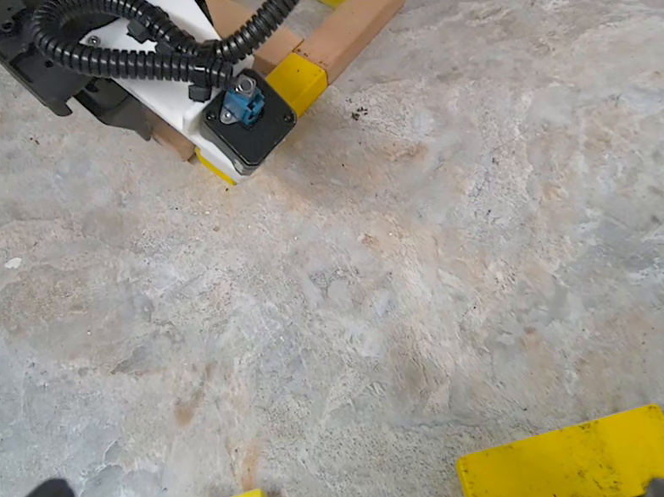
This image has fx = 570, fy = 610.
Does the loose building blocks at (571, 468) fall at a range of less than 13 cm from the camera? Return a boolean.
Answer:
False
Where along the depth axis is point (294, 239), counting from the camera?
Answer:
32.1 cm.
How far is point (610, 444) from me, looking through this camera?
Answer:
24.8 cm.
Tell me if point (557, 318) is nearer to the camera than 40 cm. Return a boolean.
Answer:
True
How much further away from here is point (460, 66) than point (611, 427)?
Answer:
11.3 cm.
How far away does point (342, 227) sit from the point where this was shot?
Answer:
32.2 cm.
